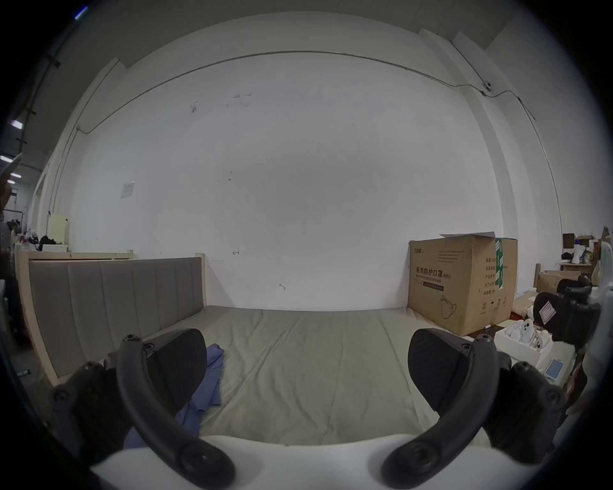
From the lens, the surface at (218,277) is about 47.0in away.
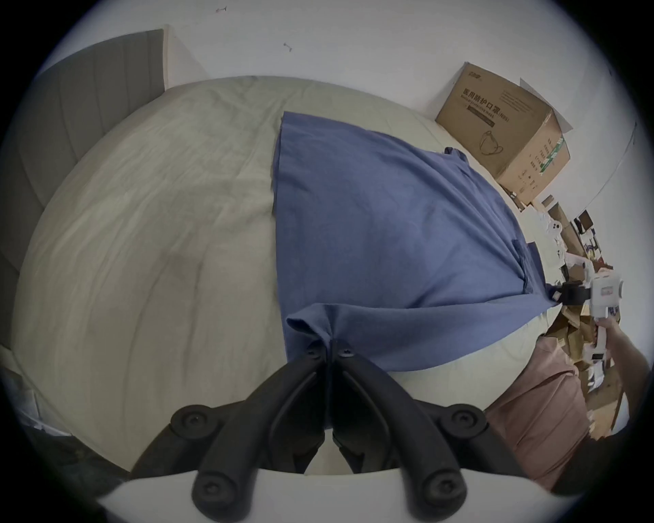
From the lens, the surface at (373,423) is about 2.0in away.
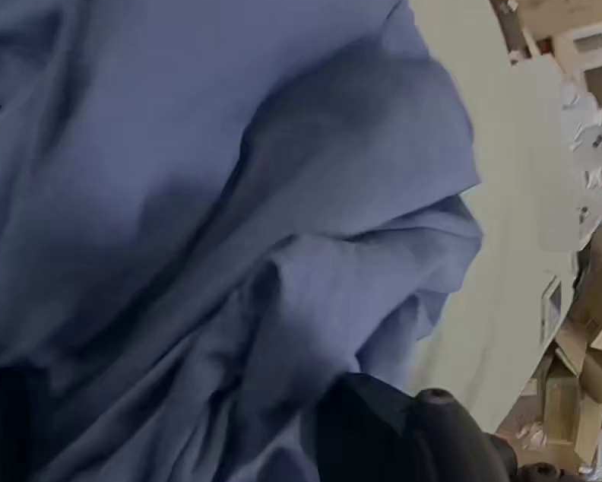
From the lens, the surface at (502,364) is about 16.8in away.
